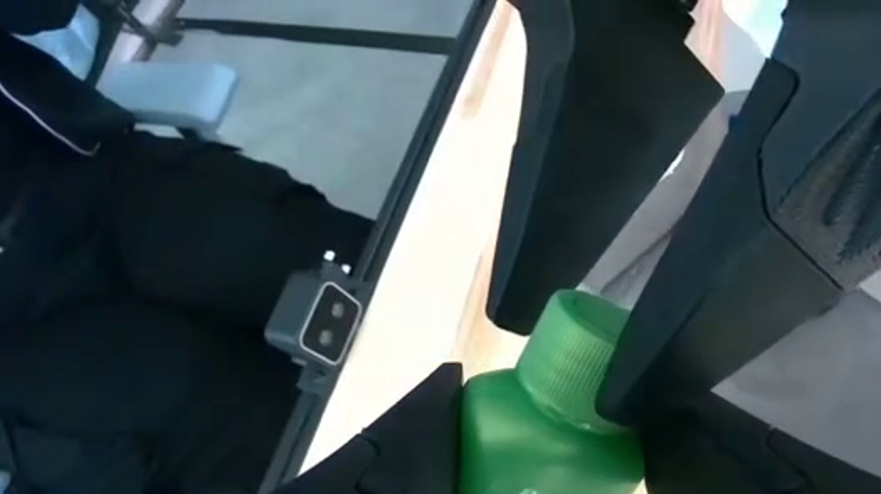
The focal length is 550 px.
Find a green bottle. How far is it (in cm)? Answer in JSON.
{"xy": [552, 462], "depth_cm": 8.8}
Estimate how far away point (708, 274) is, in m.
0.075
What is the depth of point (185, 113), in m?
0.712
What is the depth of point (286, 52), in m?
1.779
